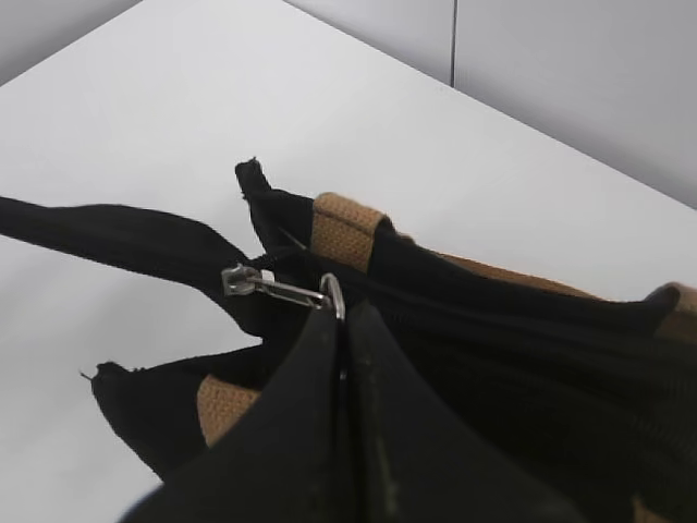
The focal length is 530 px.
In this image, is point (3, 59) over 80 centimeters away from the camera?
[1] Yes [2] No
[2] No
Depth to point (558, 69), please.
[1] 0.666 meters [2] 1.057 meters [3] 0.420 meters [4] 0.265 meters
[3] 0.420 meters
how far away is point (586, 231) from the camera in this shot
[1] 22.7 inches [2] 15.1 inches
[2] 15.1 inches
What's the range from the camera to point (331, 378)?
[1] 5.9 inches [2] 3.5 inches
[2] 3.5 inches
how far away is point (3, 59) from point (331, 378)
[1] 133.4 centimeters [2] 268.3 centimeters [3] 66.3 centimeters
[3] 66.3 centimeters
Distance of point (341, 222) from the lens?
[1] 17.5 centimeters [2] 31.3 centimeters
[1] 17.5 centimeters
